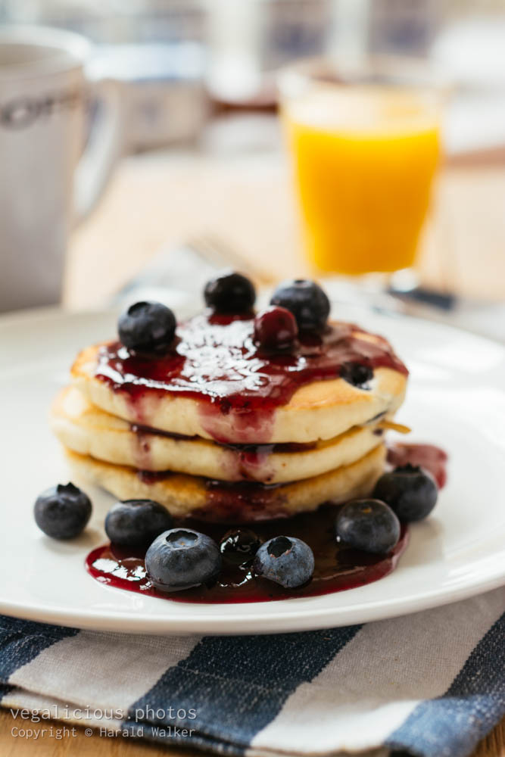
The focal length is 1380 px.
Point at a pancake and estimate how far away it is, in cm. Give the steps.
Position in the image: (197, 450)
Endpoints: (54, 432), (372, 448)
Size in pixels = sqrt((372 - 54)^2 + (448 - 432)^2) = 318 px
Actual size ≈ 8.2 cm
Distance from the camera = focal length * actual size / size in pixels = 1380 * 8.2 / 318 = 35.6 cm
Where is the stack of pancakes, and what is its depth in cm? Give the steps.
Position in the image: (238, 464)
Endpoints: (60, 440), (384, 449)
Size in pixels = sqrt((384 - 60)^2 + (449 - 440)^2) = 324 px
Actual size ≈ 8.4 cm
Distance from the camera = focal length * actual size / size in pixels = 1380 * 8.4 / 324 = 35.8 cm
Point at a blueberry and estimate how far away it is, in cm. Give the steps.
Position in the image: (182, 559)
Endpoints: (145, 566), (219, 553)
Size in pixels = sqrt((219 - 145)^2 + (566 - 553)^2) = 75 px
Actual size ≈ 1.7 cm
Distance from the camera = focal length * actual size / size in pixels = 1380 * 1.7 / 75 = 31.3 cm
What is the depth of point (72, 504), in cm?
34.1
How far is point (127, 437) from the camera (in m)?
0.360
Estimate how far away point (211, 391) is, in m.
0.346
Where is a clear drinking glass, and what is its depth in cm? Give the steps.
Position in the image: (362, 158)
Endpoints: (360, 63), (363, 273)
Size in pixels = sqrt((363 - 360)^2 + (273 - 63)^2) = 210 px
Actual size ≈ 8.4 cm
Distance from the camera = focal length * actual size / size in pixels = 1380 * 8.4 / 210 = 55.2 cm
